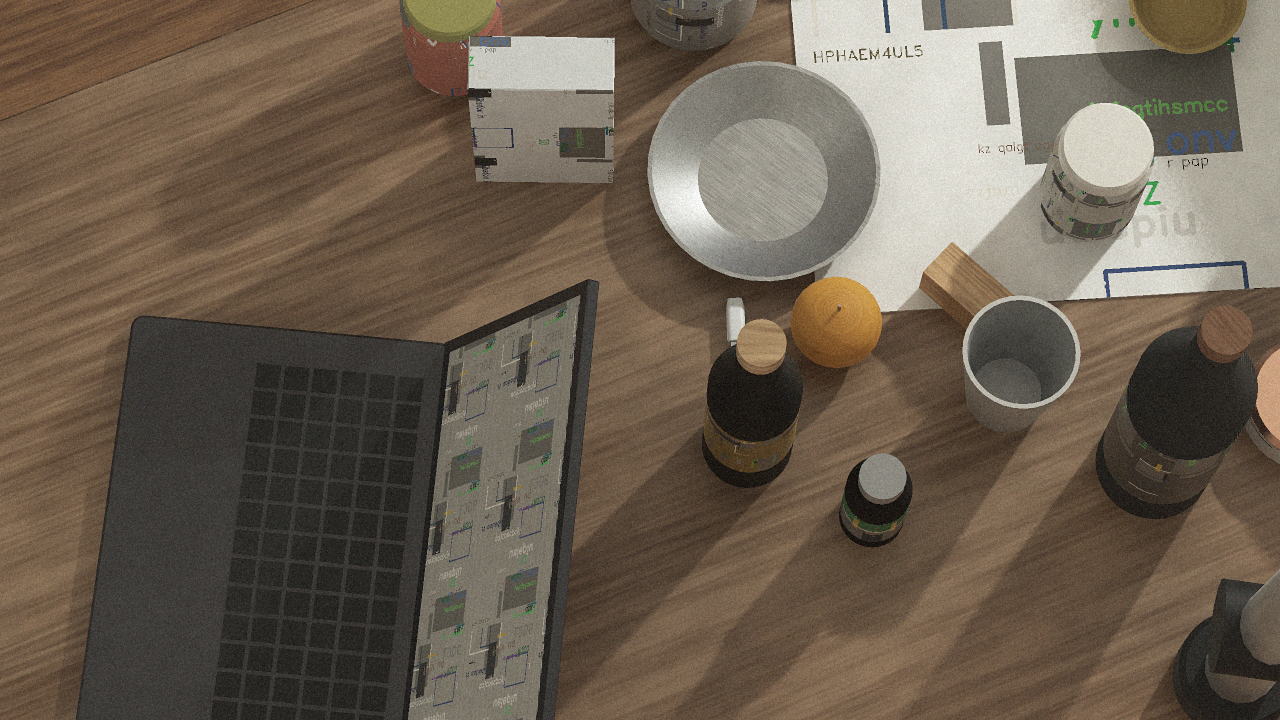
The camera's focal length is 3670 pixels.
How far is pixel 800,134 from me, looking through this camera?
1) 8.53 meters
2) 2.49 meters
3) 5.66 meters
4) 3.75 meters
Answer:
2
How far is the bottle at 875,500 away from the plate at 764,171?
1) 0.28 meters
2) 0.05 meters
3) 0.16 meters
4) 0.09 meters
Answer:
1
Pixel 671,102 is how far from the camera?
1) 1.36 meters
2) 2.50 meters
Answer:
2
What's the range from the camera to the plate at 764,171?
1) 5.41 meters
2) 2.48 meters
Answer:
2
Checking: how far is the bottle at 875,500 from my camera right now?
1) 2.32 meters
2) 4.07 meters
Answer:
1
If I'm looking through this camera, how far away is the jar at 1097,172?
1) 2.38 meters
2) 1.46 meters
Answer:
1
